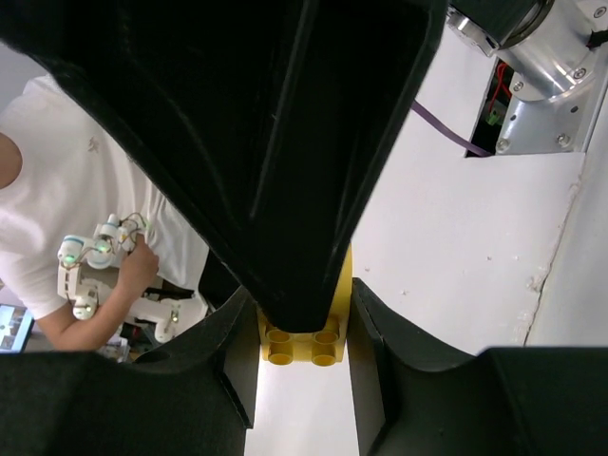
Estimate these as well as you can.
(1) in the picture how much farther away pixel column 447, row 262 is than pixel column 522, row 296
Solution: That's about 7.9 cm.
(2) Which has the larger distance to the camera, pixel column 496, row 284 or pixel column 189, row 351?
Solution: Pixel column 496, row 284 is further away.
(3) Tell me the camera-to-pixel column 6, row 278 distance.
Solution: I'd say 84.0 cm.
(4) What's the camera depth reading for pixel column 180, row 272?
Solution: 103.5 cm from the camera.
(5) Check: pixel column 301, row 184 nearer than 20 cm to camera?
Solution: Yes
